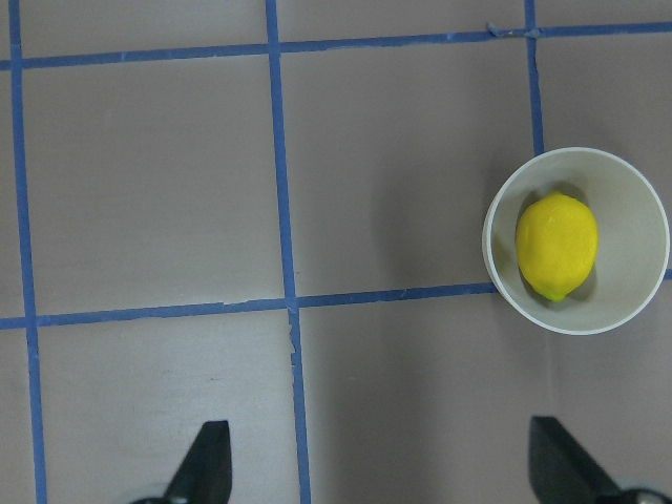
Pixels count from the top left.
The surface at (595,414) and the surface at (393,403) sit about 19.2 cm from each other.
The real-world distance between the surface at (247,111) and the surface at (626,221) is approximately 35.1 cm.
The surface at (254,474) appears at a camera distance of 45.0 cm.
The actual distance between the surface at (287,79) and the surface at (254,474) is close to 36.9 cm.
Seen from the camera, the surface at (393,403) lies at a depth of 45.4 cm.
